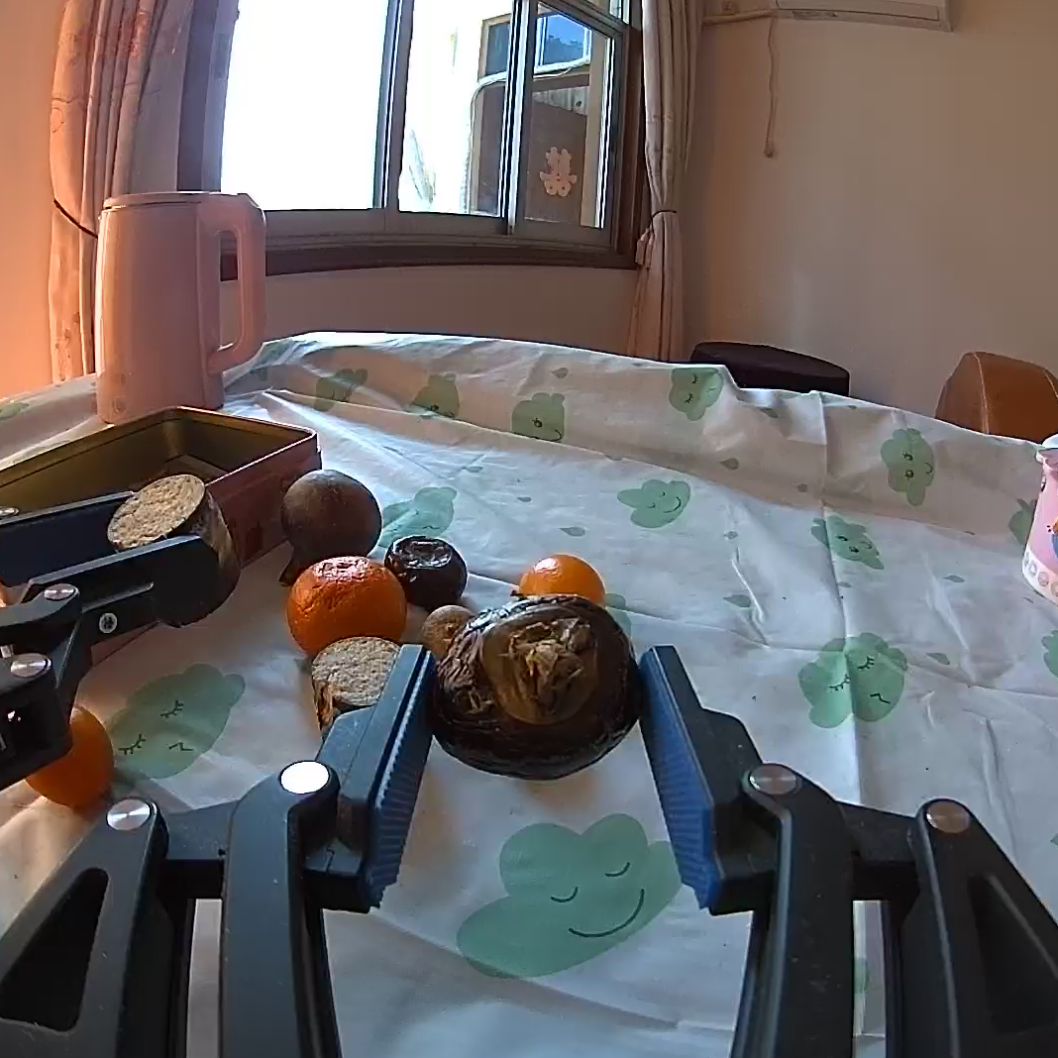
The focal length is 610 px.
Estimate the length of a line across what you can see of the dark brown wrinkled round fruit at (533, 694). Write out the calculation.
Physical span ~ 3.5 cm
Edges: (533, 596), (533, 778)
Span in the image = 778 - 596 = 182 px
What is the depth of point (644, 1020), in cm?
10.1
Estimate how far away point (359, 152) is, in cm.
140.1
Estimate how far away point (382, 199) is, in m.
1.470
